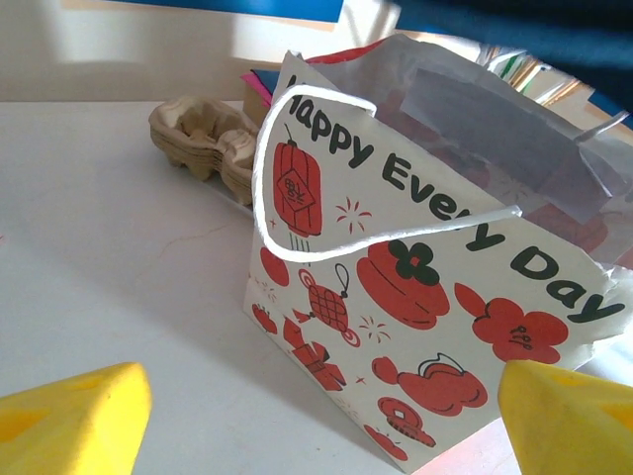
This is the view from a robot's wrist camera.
The estimated depth of the point at <114, 29> from the camera is 536 millimeters.
The estimated depth of the point at <252, 143> from the camera is 477 millimeters.
The estimated depth of the point at <104, 163> from the camera is 483 millimeters.
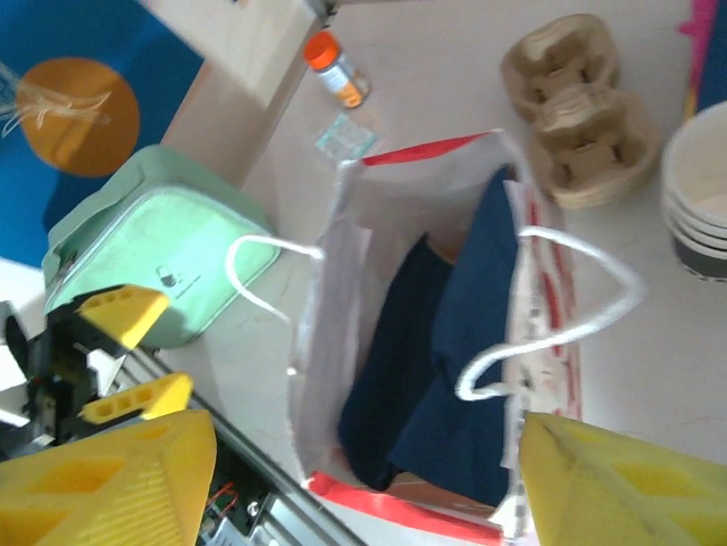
The estimated depth of the point at <641, 372> from the camera is 393 millimeters.
The estimated depth of the point at <608, 321> from the camera is 410 millimeters.
The estimated depth of the point at <311, 146> from the camera is 720 millimeters.
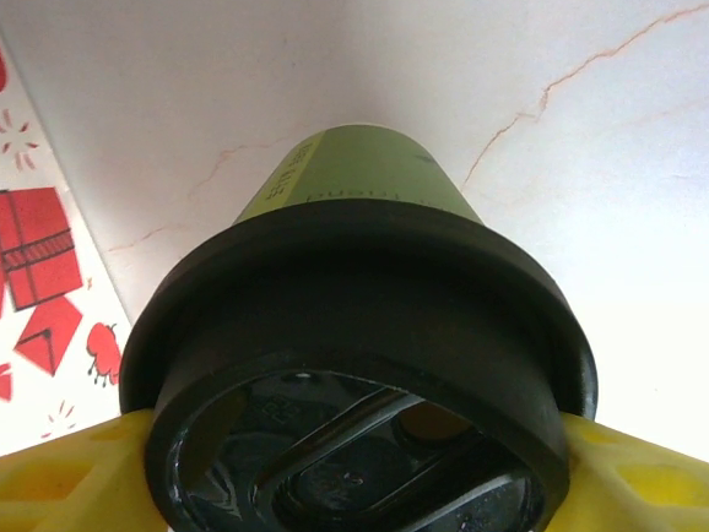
The estimated depth of the point at <319, 211> from the camera is 74 millimeters.
The estimated depth of the point at <637, 173> from the camera is 216 millimeters.
The estimated depth of the point at <183, 477> from the camera is 80 millimeters.
